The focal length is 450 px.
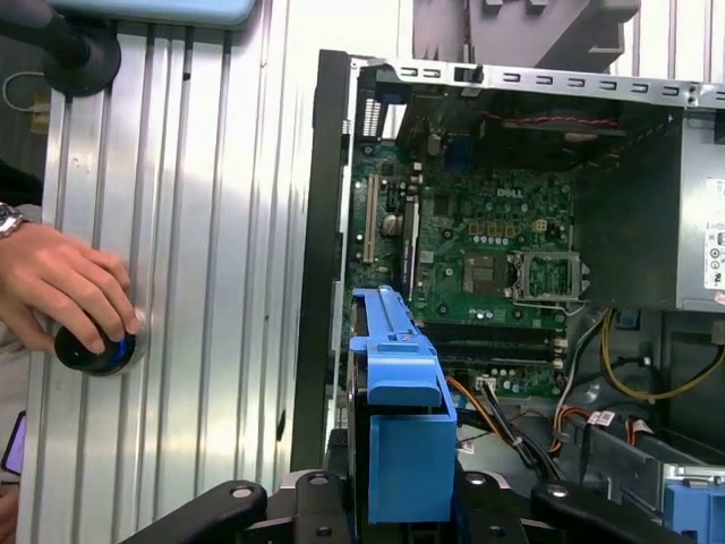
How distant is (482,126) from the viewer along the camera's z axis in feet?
1.135

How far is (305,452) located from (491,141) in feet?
0.853

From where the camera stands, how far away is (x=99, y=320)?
39.7 centimetres

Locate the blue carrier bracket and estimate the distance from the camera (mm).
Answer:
(395, 384), 103 mm

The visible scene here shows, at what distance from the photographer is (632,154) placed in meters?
0.368

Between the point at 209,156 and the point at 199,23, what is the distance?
13.6 centimetres

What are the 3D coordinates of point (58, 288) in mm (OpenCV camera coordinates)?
(-263, 10, 389)

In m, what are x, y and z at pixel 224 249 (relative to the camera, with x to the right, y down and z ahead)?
(-0.139, -0.028, 0.462)

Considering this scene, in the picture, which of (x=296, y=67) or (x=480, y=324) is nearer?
(x=480, y=324)

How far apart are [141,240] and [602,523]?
466 mm

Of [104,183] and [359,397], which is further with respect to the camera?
[104,183]

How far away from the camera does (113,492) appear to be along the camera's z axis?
17.68 inches

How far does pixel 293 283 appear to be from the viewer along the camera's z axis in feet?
1.522

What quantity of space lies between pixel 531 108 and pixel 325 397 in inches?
9.54

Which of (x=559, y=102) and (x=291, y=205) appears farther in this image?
(x=291, y=205)

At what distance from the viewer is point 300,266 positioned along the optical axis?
18.29 inches

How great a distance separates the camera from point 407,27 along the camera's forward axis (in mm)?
477

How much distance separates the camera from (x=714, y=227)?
0.312 metres
